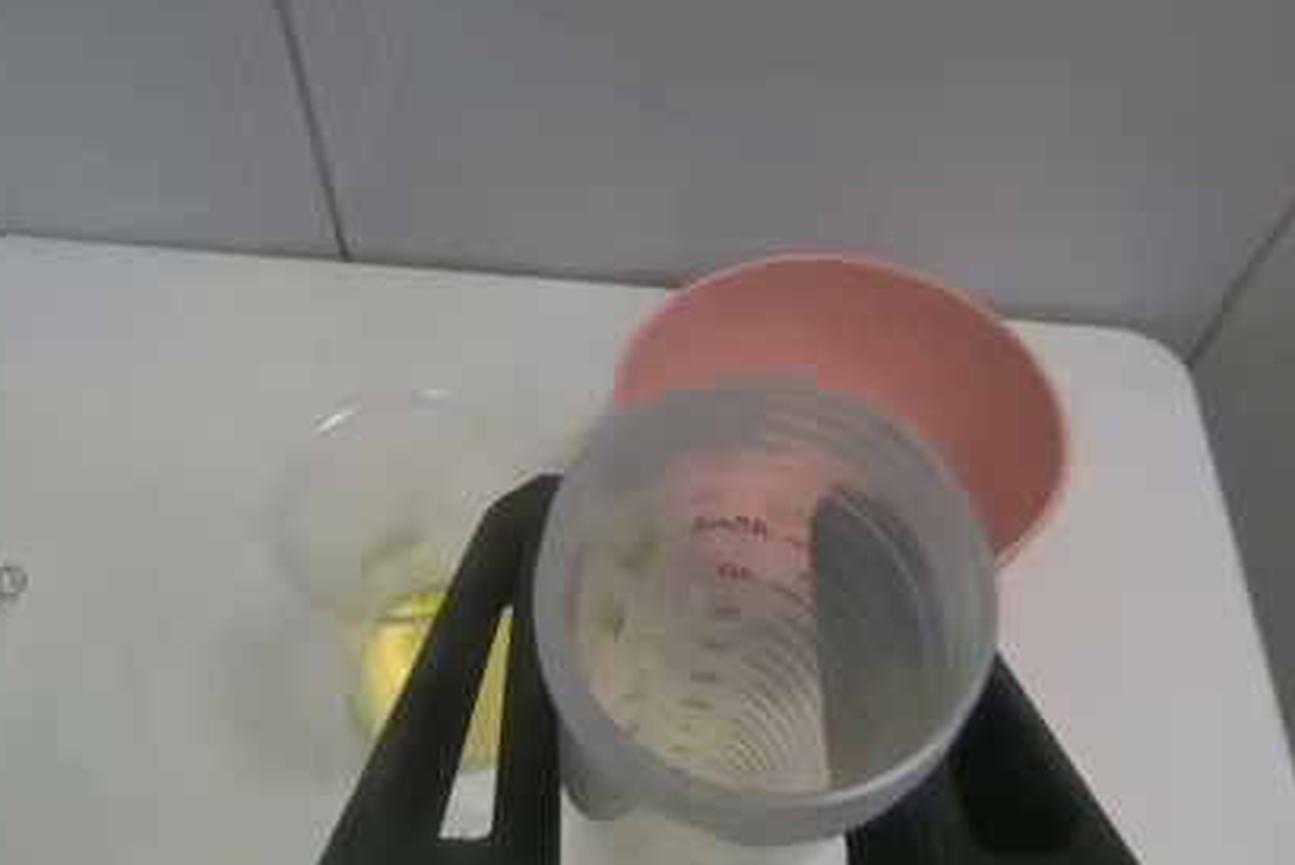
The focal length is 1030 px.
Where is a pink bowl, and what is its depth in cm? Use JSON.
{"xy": [843, 321], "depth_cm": 38.8}
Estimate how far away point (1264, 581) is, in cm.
60.1
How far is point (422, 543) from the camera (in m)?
0.40
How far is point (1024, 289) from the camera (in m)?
0.45
